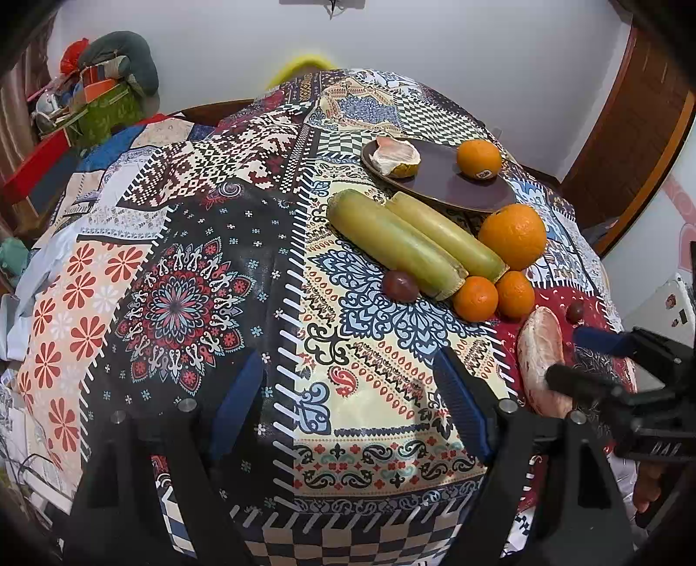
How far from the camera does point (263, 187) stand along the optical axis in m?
0.222

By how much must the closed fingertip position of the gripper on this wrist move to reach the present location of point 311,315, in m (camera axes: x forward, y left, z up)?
(0.021, 0.021, 0.015)

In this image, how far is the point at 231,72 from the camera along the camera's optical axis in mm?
990

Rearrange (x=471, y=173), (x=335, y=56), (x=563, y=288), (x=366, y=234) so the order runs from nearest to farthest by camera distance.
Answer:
(x=366, y=234) < (x=563, y=288) < (x=471, y=173) < (x=335, y=56)

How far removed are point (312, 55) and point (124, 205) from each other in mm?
1329

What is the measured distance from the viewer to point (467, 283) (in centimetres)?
17.5

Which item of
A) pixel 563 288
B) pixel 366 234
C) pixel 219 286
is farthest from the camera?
pixel 563 288

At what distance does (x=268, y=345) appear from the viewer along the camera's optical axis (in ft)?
0.449

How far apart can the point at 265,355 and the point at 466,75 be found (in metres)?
1.725

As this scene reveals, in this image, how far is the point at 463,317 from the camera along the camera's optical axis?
175 mm

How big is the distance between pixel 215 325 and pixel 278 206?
0.118m

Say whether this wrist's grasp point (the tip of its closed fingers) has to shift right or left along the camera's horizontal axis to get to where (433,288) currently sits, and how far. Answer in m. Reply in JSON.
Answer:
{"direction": "right", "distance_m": 0.058}

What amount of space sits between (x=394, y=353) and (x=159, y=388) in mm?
141

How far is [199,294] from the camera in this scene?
0.151 m

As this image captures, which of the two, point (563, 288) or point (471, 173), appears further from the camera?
point (471, 173)

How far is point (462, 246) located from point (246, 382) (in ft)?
0.578

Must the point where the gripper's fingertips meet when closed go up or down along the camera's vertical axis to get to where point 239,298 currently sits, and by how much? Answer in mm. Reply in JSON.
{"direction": "up", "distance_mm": 24}

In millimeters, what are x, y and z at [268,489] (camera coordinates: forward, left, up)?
(96, 39, -101)

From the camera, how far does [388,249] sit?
0.185 m

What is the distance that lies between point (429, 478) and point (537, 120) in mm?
2159

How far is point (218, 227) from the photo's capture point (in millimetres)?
172

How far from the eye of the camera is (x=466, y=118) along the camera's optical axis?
0.529 metres

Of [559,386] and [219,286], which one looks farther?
[219,286]

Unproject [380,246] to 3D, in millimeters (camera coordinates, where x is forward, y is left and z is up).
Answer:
(188, -22, 25)

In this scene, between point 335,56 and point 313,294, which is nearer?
point 313,294

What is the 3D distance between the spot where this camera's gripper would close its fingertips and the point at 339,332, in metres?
0.022

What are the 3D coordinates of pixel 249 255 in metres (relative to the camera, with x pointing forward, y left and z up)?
(0.166, 0.065, 0.016)
